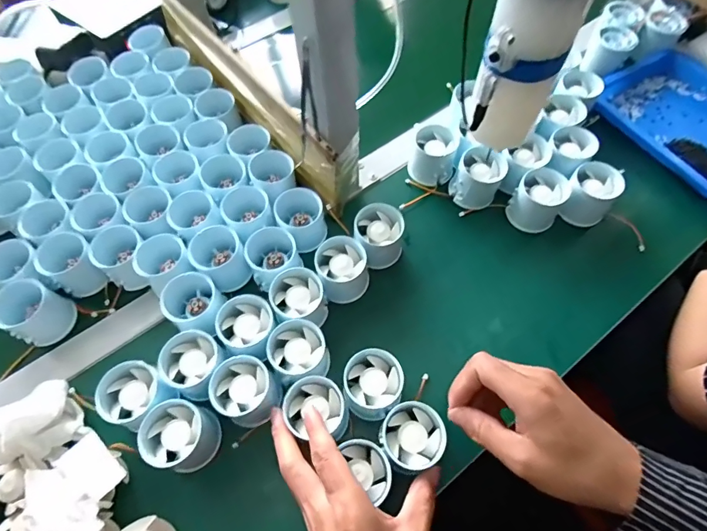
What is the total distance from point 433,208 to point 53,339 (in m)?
0.444

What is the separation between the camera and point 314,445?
0.321 metres

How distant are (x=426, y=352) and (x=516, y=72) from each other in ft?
0.868

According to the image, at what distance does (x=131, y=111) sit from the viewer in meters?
0.547

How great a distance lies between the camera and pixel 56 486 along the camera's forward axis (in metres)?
0.342

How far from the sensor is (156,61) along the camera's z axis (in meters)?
0.590

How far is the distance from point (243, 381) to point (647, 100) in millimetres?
651

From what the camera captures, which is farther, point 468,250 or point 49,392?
point 468,250

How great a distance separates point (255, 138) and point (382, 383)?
1.096 feet

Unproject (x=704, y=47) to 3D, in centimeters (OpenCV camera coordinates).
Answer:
(52.5, -32.6, 62.7)

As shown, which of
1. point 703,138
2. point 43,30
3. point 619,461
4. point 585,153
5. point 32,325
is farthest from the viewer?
point 43,30

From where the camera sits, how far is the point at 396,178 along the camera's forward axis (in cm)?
52.8

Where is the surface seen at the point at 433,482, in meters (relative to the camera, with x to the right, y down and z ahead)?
(0.063, 0.170, 0.329)

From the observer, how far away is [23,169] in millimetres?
504

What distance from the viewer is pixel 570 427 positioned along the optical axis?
28.6 centimetres

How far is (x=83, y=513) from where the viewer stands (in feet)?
1.083

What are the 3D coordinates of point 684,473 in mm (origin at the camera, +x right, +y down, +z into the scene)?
(228, 143, 289)

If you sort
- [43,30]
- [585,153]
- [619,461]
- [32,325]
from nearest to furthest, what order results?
[619,461] < [32,325] < [585,153] < [43,30]

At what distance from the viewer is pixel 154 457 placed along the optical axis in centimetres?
34.5

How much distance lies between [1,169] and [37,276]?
0.174m

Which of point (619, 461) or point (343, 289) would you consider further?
point (343, 289)

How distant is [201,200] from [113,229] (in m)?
0.099

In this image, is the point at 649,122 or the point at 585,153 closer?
the point at 585,153
